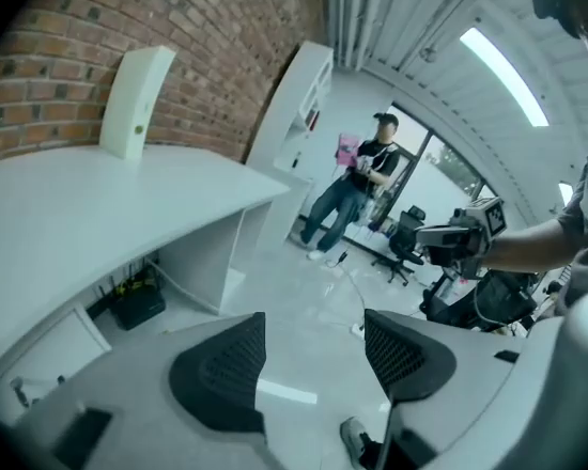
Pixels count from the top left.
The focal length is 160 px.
the surface at (395,262) z distance from camera:
2.63 m.
farther from lens, the surface at (266,376) or the surface at (354,234):
The surface at (354,234).
viewer distance to the surface at (333,265):
1.92 m.
the surface at (265,268) vs the surface at (259,284) farther:
The surface at (265,268).
